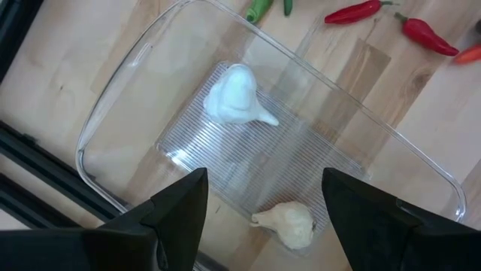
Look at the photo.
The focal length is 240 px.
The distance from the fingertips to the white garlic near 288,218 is 5.2 in.
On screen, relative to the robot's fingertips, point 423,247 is lower.
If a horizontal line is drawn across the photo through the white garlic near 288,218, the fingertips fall above it.
